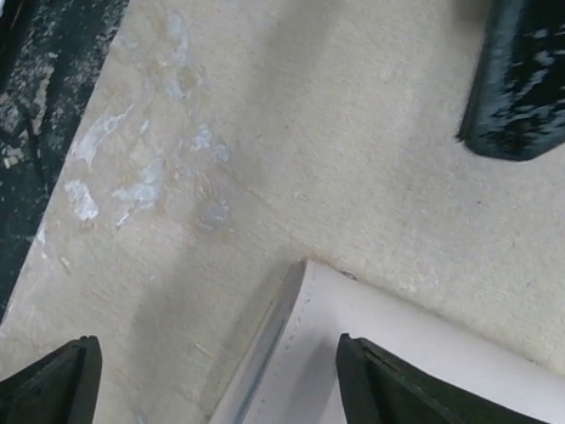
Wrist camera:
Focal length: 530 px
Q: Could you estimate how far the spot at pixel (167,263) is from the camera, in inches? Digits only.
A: 7.0
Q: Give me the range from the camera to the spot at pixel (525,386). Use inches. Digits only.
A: 7.5
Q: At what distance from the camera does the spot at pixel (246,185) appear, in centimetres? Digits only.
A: 17.9
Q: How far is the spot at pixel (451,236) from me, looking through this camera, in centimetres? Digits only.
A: 18.9
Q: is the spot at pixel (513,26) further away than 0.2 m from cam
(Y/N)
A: N
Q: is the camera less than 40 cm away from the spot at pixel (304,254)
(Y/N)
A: Y
